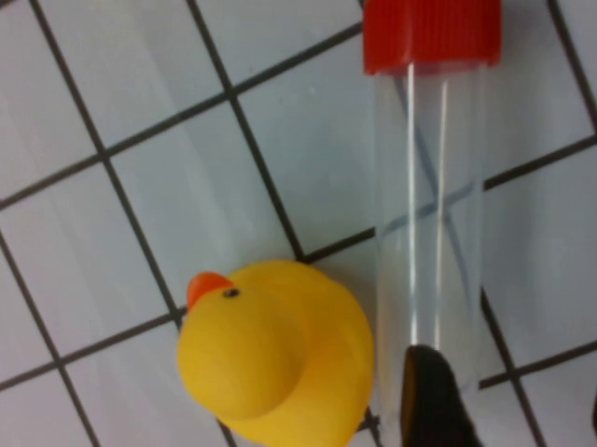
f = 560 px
Do you think the spot at 329,86 or the spot at 243,354 is closer to the camera?
A: the spot at 329,86
B: the spot at 243,354
Answer: B
Give me the range from the camera to the spot at 584,267.
A: 9.4 in
B: 6.6 in
Answer: B
What's the camera's distance to the spot at 532,183?
A: 3.8 in
B: 6.6 in
Answer: B
Say the depth of the spot at 120,39.
A: 1.6 in
B: 3.3 in
C: 0.7 in
D: 7.1 in
Answer: D
